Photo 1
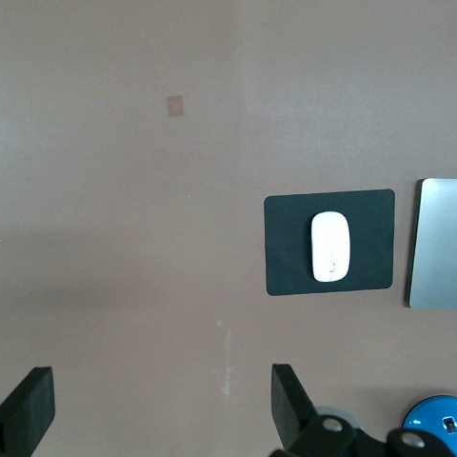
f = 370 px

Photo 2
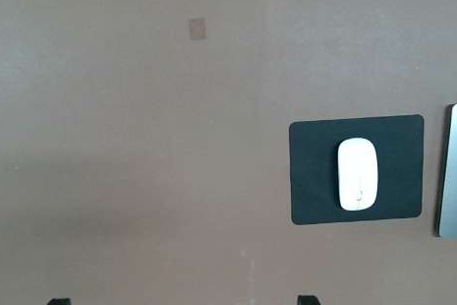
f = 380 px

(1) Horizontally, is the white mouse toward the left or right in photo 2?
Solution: right
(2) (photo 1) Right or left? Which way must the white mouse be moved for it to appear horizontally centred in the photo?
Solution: left
